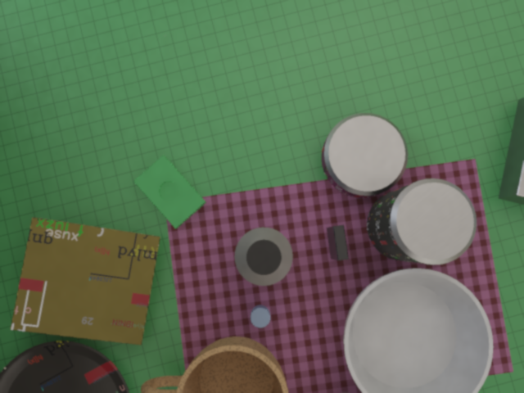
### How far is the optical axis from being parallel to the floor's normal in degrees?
5

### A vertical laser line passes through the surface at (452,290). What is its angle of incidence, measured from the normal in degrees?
77

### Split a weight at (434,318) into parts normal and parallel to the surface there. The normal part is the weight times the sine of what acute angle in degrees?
90

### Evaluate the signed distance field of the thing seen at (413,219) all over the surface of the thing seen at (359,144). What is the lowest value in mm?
3

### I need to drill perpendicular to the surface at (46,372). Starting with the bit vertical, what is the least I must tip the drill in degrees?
0

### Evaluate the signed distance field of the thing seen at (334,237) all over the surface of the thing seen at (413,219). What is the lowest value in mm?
31

